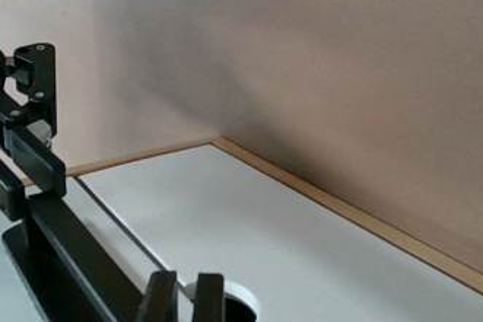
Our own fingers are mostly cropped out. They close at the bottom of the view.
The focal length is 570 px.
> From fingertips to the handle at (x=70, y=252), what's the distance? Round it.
About 0.06 m straight-line.
